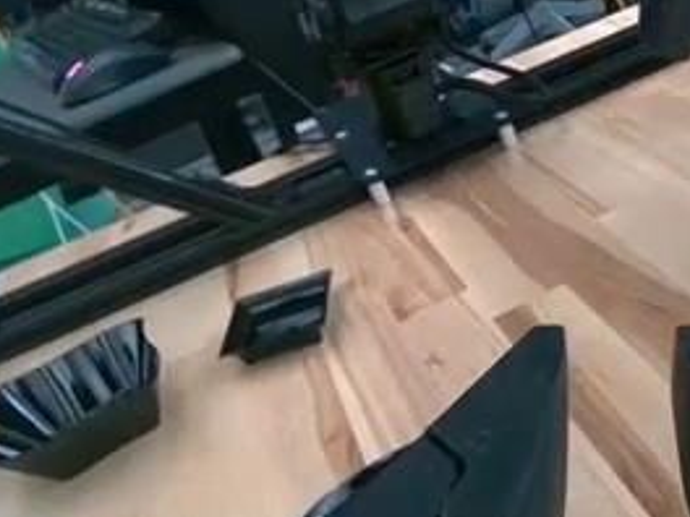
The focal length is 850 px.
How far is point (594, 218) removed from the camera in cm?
49.6

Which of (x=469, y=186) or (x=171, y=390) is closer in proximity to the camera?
(x=171, y=390)

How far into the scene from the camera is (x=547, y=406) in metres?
0.079

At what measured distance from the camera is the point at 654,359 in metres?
0.371

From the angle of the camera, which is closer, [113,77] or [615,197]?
[615,197]

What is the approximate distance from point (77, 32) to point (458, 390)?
40.12 inches

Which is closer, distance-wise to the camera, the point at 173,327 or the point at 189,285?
the point at 173,327

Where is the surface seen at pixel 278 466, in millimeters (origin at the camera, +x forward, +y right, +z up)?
(424, -28, -98)

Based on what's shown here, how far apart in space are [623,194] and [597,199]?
1.7 centimetres

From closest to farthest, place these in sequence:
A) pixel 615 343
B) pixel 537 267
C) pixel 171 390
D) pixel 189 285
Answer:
1. pixel 615 343
2. pixel 537 267
3. pixel 171 390
4. pixel 189 285

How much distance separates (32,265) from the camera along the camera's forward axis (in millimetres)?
799

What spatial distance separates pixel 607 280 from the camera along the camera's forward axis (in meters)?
0.438

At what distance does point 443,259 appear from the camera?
0.530 metres

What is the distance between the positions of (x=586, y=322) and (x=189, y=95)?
70.8 centimetres

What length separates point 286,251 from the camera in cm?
62.7

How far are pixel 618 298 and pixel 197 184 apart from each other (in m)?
0.334

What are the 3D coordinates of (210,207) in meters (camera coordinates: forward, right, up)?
(0.643, -0.091, 0.037)

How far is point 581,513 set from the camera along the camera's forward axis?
317 millimetres

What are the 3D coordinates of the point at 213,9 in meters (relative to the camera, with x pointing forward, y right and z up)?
(0.984, -0.141, 0.278)

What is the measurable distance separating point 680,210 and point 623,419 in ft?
0.555

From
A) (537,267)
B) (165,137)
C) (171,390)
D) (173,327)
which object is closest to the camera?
(537,267)

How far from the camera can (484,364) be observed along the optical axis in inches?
16.61

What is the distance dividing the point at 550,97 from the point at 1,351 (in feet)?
1.415
